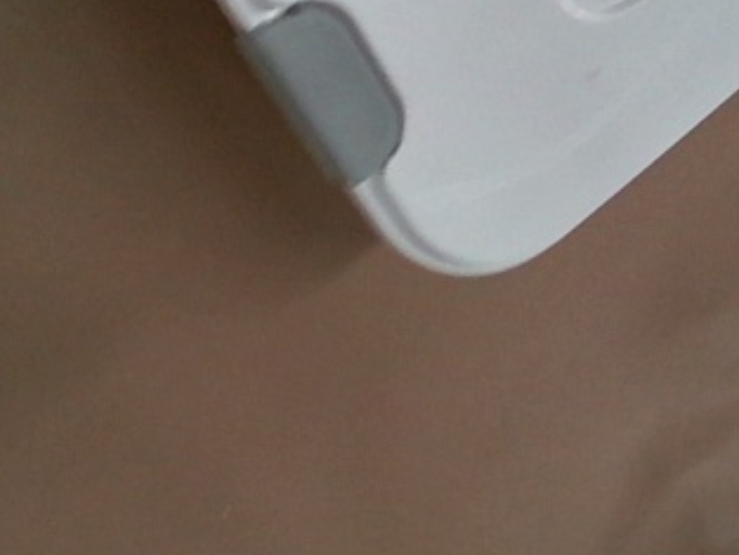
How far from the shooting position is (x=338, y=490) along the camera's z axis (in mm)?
579

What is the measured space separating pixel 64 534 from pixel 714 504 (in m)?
0.528

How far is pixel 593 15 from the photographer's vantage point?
1.129 feet

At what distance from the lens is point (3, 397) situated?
0.465m

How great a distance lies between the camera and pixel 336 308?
0.530 metres

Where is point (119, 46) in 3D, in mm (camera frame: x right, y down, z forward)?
(-115, -107, 425)

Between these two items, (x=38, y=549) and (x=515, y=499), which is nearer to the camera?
(x=38, y=549)

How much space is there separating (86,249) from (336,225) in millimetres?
133

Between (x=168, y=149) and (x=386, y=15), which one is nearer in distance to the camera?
(x=386, y=15)

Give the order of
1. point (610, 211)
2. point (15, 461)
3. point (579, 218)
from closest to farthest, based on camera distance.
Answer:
point (579, 218) → point (15, 461) → point (610, 211)

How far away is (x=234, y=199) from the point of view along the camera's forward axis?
0.478 m

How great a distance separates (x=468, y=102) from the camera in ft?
1.096

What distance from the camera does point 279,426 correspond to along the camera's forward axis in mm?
543

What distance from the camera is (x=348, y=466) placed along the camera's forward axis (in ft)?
1.888

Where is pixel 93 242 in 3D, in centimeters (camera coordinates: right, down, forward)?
(-13.4, -1.8, 45.5)

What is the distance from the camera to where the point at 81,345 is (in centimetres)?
47.2

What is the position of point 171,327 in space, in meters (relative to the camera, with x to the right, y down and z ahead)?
(-0.103, 0.026, 0.489)

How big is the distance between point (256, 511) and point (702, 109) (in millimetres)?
345

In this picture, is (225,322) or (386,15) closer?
(386,15)

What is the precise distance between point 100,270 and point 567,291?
301mm

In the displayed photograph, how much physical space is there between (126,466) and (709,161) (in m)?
0.423

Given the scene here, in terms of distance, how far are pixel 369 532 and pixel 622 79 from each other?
0.362 m

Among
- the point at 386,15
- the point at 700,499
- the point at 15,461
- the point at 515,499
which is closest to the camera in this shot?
the point at 386,15
